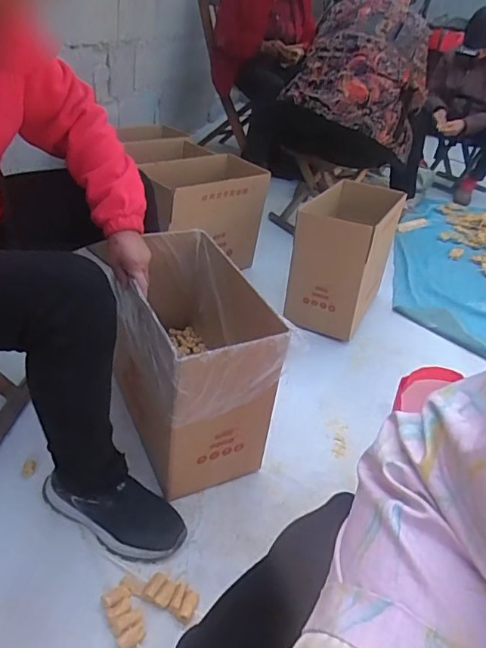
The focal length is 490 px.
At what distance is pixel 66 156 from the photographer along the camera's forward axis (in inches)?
33.25

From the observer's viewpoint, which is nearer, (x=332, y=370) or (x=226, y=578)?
(x=226, y=578)

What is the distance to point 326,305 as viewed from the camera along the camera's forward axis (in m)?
1.302

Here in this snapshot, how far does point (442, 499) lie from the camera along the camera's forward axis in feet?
0.869

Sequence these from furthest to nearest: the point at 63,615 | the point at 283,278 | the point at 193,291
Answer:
the point at 283,278 → the point at 193,291 → the point at 63,615

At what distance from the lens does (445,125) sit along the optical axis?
2433 millimetres

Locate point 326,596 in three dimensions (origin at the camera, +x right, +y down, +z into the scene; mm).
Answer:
(44, 146, 281)

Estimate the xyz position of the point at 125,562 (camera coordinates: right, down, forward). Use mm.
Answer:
(-180, 359, 770)

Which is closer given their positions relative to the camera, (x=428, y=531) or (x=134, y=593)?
(x=428, y=531)

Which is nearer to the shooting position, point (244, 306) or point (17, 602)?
point (17, 602)

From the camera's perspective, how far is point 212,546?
82.0 centimetres

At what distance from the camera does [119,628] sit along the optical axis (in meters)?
0.688

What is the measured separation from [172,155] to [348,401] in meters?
1.064

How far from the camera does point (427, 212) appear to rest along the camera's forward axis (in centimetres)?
226.9

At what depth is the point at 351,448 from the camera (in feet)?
3.409

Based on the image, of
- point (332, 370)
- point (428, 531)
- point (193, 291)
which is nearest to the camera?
point (428, 531)

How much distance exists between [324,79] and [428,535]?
164.9cm

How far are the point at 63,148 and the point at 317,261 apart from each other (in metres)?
0.669

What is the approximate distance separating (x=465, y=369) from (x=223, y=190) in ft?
2.672

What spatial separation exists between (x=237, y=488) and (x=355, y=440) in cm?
29.1

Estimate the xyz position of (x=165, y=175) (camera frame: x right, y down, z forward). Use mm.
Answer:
(-223, -427, 1376)

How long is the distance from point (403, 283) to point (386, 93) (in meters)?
0.629

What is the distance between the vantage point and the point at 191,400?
727mm
